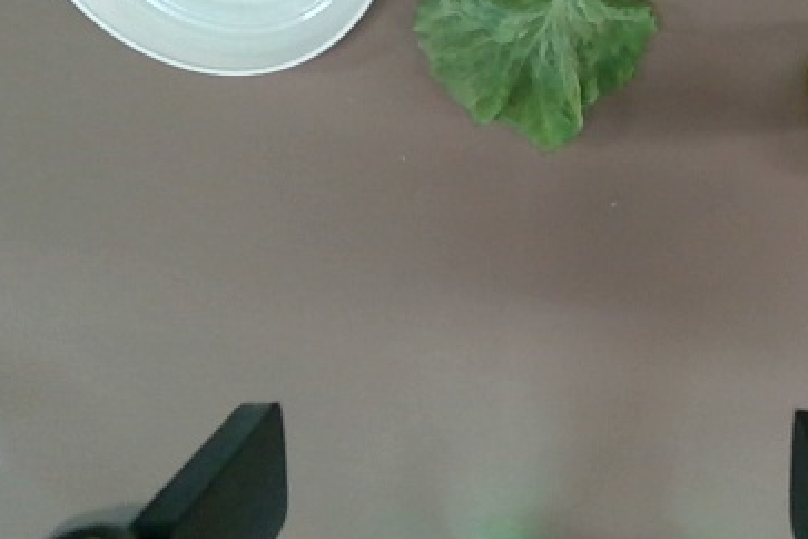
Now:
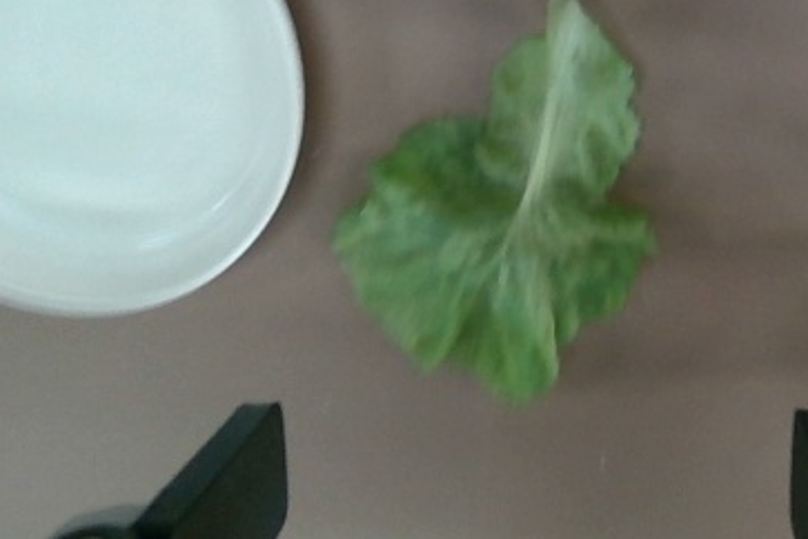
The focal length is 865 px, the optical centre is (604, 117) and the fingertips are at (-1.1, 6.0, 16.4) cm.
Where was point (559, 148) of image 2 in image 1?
out of view
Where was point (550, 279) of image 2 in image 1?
[577, 54]
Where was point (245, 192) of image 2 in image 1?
out of view
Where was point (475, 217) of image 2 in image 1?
[522, 4]
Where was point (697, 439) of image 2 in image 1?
[686, 186]
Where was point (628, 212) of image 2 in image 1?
[637, 3]
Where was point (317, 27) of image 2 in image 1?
out of view
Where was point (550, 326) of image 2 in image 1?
[577, 89]
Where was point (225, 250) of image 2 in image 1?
[332, 31]
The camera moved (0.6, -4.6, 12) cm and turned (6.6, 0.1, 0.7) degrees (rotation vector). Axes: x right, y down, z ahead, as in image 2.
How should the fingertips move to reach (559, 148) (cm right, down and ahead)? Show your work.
In image 1: out of view, so can't triangulate
Estimated depth ~ 32.9 cm
Right of the camera = (x - centre x) * depth / focal length = (559 - 604) * 32.9 / 865 = -1.7 cm
Down from the camera = (y - centre y) * depth / focal length = (148 - 117) * 32.9 / 865 = 1.2 cm
Offset = (right, down, depth) - fingertips = (-1.7, 1.2, 32.9) - (-1.1, 6.0, 16.4) = (-0.6, -4.8, 16.5) cm
Would closing now pinch that exact spot? no
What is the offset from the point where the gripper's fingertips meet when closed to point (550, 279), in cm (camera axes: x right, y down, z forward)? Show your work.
In image 1: (577, 54)
Lens distortion: small
Without the rotation = (577, 54) rotated by (-6.6, -0.1, -0.7) degrees = (575, 154)
Parallax in y = 154 - 279 = -125 px
Pixels from centre = 154 - 117 = 37 px
Depth = (focal length * move down - pixels from centre * move ahead) / parallax = (865 * (-4.6) - 37 * 12) / (-125) = (-3979 - 444) / (-125) = -4423 / (-125) = 35.4 cm
Right of the camera = (x - centre x) * depth / focal length = (550 - 604) * 35.4 / 865 = -2.2 cm
Down from the camera = (y - centre y) * depth / focal length = (279 - 117) * 35.4 / 865 = 6.6 cm
Offset = (right, down, depth) - fingertips = (-2.2, 6.6, 35.4) - (-1.1, 6.0, 16.4) = (-1.1, 0.6, 19.0) cm
Would closing now pinch that exact spot? no
